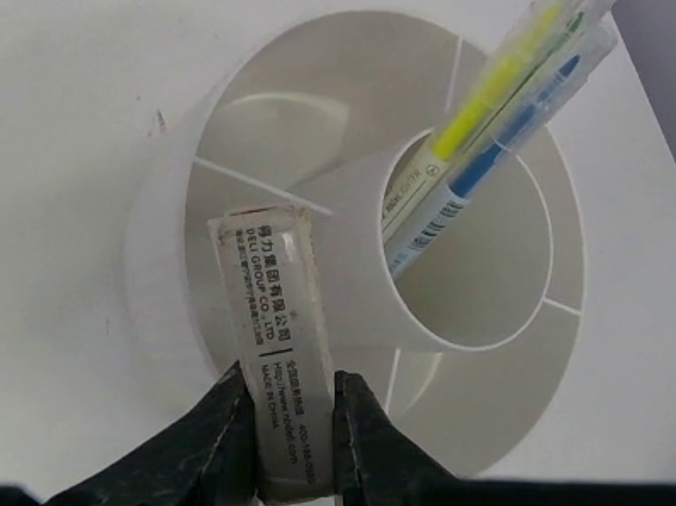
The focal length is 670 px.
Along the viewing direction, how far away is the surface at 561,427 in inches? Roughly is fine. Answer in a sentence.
Seen from the camera, the surface at 561,427 lies at a depth of 14 inches.

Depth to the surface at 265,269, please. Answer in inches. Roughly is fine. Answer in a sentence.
From the lens, the surface at 265,269 is about 5 inches away.

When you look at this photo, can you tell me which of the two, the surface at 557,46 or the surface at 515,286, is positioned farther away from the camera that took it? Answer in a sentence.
Of the surface at 557,46 and the surface at 515,286, the more remote from the camera is the surface at 515,286.

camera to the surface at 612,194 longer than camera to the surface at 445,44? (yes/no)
yes

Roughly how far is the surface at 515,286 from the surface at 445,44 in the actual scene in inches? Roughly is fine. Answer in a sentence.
The surface at 515,286 and the surface at 445,44 are 3 inches apart.

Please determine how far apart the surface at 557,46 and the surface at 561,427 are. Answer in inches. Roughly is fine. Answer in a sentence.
The real-world distance between the surface at 557,46 and the surface at 561,427 is approximately 10 inches.

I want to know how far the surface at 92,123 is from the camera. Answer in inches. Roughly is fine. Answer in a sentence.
The camera is separated from the surface at 92,123 by 10 inches.

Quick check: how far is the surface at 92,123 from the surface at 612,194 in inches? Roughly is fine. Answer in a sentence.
The surface at 92,123 and the surface at 612,194 sit about 11 inches from each other.

